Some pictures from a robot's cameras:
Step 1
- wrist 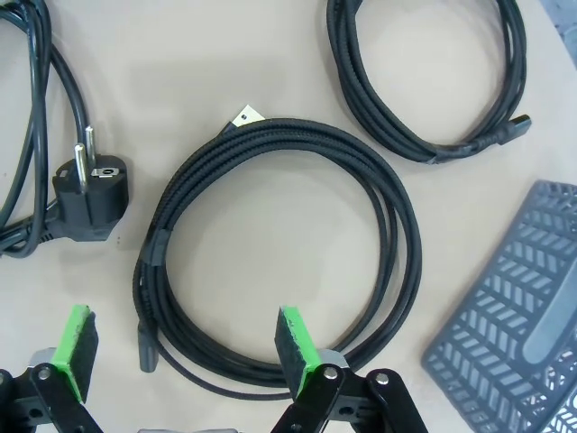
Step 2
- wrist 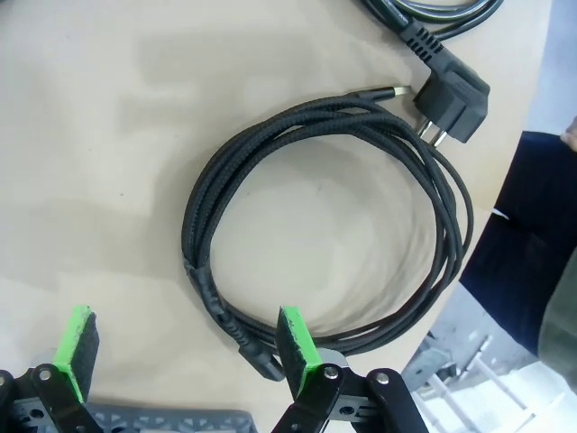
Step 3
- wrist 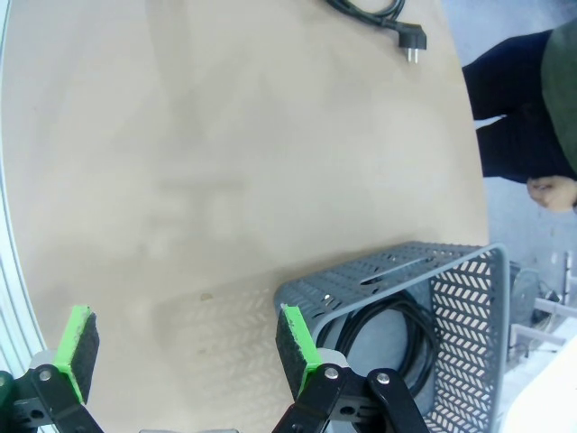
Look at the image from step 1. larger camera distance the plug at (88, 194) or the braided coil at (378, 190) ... The braided coil
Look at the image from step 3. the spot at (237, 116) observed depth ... 30.8 cm
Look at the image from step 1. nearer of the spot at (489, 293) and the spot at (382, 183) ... The spot at (382, 183)
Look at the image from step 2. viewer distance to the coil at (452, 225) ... 16.8 cm
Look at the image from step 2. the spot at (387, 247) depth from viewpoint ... 19.5 cm
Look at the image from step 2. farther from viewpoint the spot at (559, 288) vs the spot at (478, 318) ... The spot at (478, 318)
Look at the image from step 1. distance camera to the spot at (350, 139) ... 16.4 cm
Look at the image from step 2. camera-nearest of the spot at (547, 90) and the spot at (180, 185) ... The spot at (180, 185)
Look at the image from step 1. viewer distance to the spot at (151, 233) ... 15.5 cm
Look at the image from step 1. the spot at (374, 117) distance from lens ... 16.3 cm
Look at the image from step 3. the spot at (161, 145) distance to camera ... 29.0 cm
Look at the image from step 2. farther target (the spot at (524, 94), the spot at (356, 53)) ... The spot at (524, 94)
